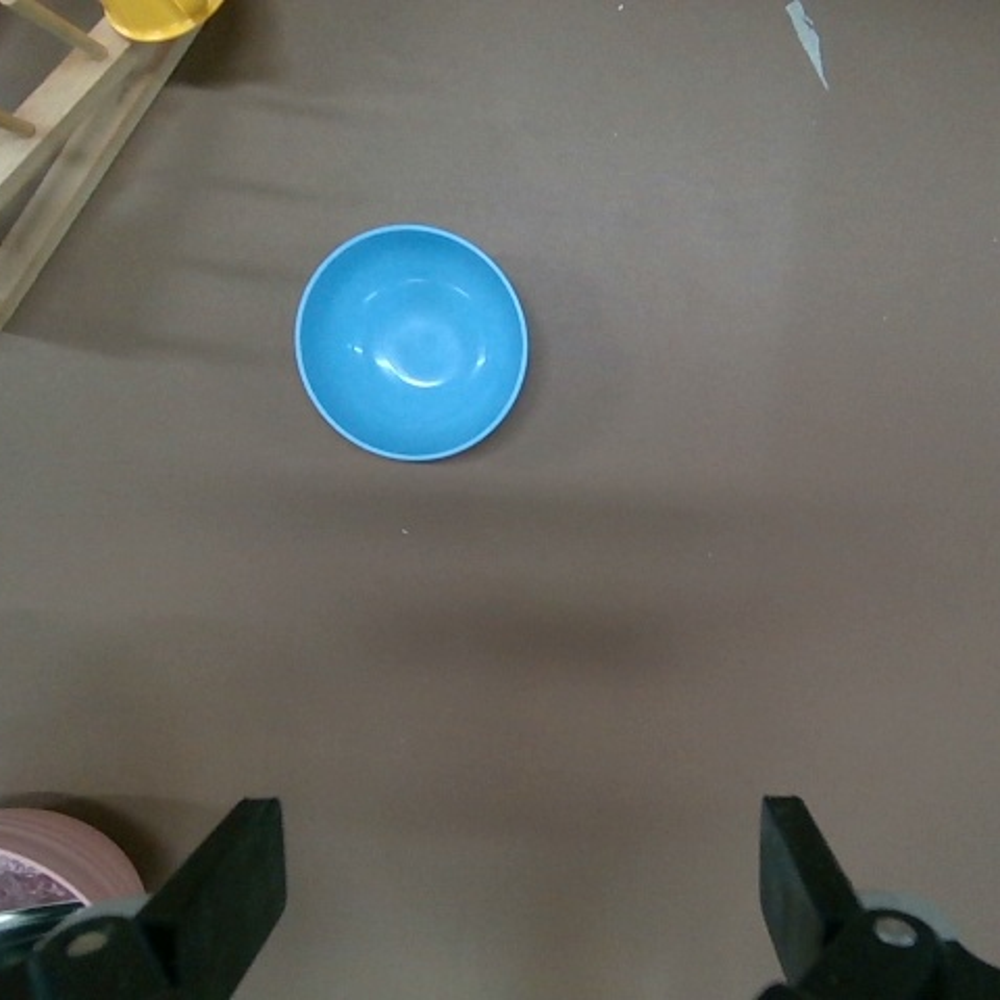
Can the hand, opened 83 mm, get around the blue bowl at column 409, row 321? nope
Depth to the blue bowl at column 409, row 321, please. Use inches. 19.8 in
